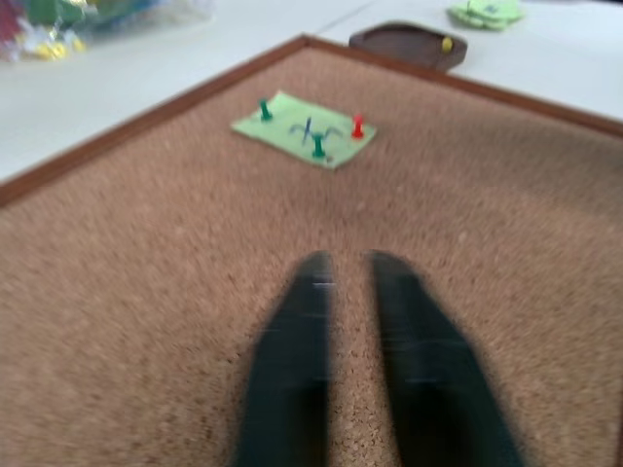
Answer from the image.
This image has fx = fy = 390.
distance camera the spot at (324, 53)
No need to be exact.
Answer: ~33 centimetres
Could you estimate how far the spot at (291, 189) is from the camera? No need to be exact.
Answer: ~20 centimetres
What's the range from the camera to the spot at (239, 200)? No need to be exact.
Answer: ~19 centimetres
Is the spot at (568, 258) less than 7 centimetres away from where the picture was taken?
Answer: no
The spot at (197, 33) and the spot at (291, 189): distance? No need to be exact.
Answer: ~28 centimetres
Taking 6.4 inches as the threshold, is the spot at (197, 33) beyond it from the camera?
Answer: yes
